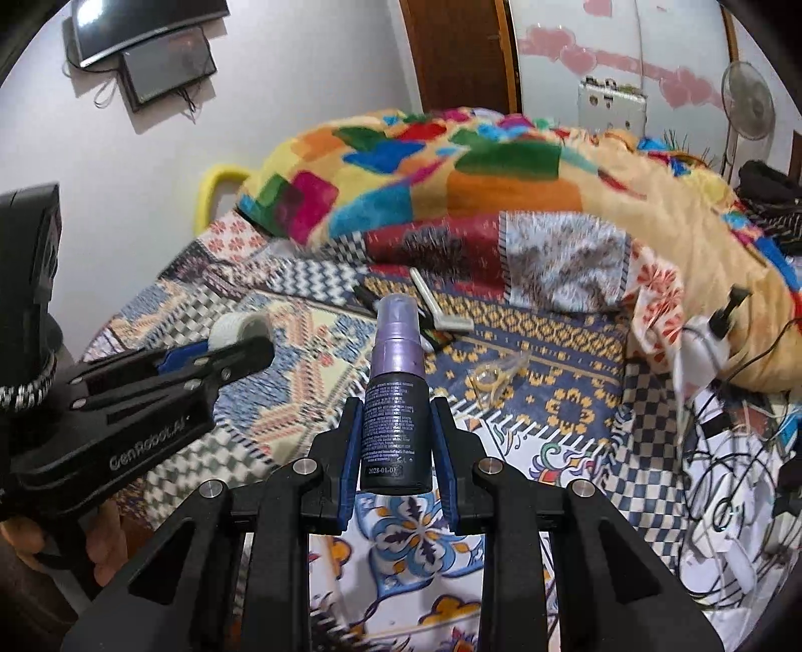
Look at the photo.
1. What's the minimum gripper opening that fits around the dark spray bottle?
2 cm.
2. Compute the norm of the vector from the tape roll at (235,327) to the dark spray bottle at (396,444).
11 cm.
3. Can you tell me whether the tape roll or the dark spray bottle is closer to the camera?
The dark spray bottle.
